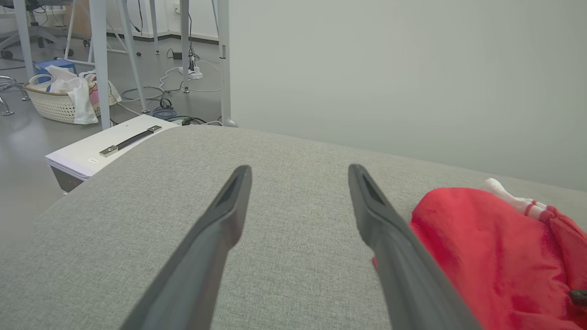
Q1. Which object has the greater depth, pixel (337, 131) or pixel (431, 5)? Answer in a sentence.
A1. Between pixel (337, 131) and pixel (431, 5), the more distant from the lens is pixel (337, 131).

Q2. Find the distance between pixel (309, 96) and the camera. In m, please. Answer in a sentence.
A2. From where the picture was taken, pixel (309, 96) is about 0.649 m away.

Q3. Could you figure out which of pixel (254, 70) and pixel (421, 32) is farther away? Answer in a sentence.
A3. In terms of distance to the camera, between pixel (254, 70) and pixel (421, 32) the larger belongs to pixel (254, 70).

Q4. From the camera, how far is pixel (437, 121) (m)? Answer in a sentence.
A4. Relative to the camera, pixel (437, 121) sits at a depth of 0.615 m.

